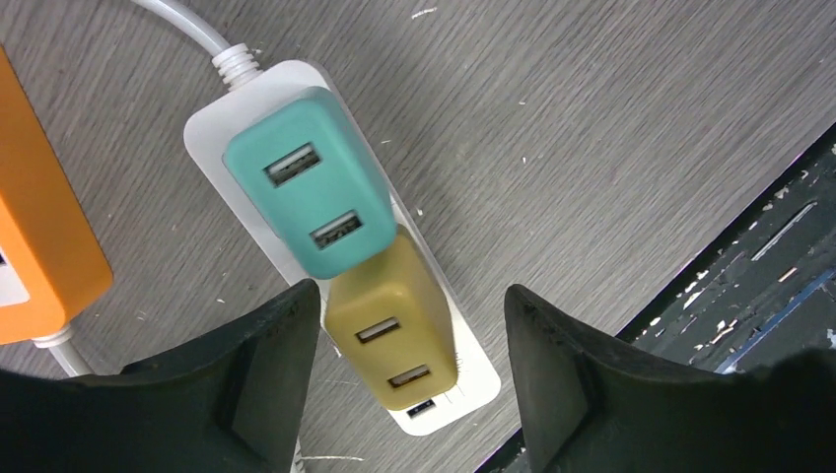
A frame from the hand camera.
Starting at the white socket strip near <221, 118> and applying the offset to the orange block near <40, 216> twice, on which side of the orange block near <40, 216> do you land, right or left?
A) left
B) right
A) left
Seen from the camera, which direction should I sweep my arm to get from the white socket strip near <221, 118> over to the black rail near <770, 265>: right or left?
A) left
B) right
B) right
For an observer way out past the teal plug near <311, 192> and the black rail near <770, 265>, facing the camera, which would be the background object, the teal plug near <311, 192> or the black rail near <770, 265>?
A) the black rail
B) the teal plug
B) the teal plug
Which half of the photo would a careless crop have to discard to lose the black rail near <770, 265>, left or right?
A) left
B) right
B) right
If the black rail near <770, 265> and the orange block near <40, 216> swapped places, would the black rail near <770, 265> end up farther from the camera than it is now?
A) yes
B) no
B) no
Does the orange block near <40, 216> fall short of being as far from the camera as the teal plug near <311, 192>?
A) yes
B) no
B) no
